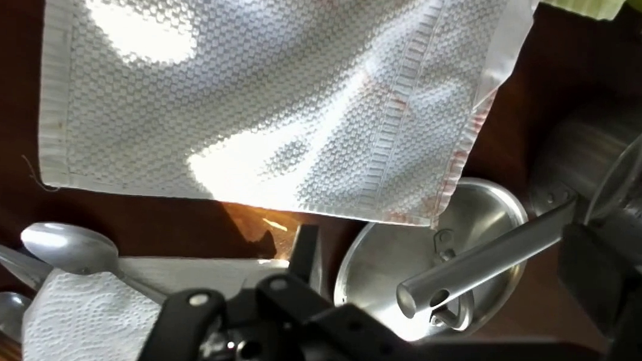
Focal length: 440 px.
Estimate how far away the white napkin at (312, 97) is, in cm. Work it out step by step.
Actual size ≈ 27.7 cm
Edges: (41, 97), (492, 97)
Apparent size = 492 - 41 = 451 px
Distance = focal length × actual size / apparent size = 440 × 27.7 / 451 = 27.0 cm
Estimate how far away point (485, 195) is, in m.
0.374
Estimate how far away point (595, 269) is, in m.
0.137
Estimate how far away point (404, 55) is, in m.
0.288
